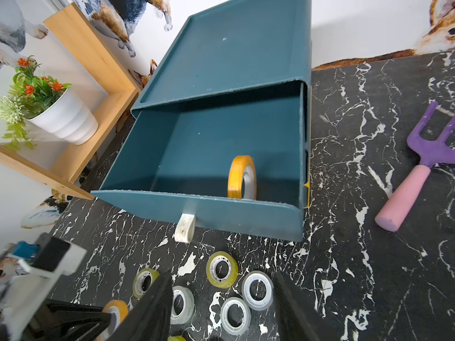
tcp to the purple rake along the approach axis, how far Answer: 0.200 m more.
What left-right shift would put the TCP in line with the purple rake? Answer: Best guess: 0.306 m right.
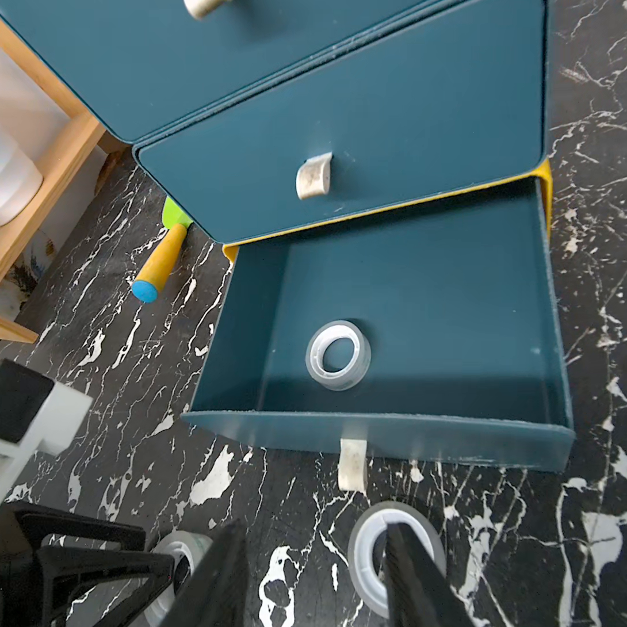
tcp to the bottom drawer at column 434, row 275 along the approach axis, how far Answer: 0.179 m more.
What left-right shift would put the TCP in line with the pale handle at column 312, row 179? Answer: Best guess: 0.004 m left.
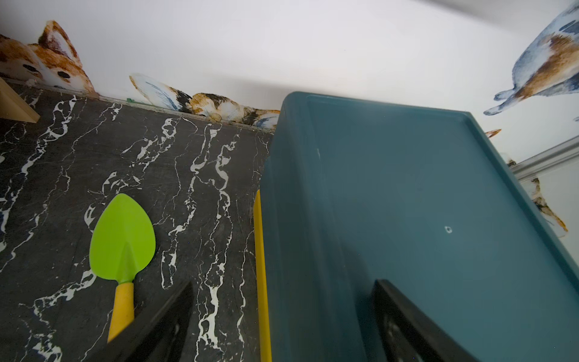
tcp to the green trowel along the approach axis, how far Answer: 0.126 m more.
What left-right shift would put the TCP in line with the green trowel? Answer: Best guess: 0.205 m left.
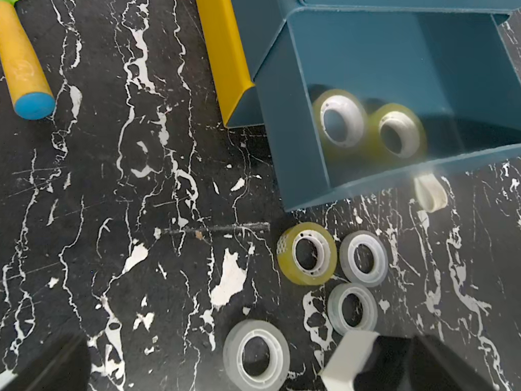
tcp to the yellow tape roll at column 311, row 232 along the approach axis, how far Answer: 0.172 m more.
What left-right shift would put the TCP in line with the yellow tape roll at column 311, row 232? Answer: Best guess: 0.051 m right.
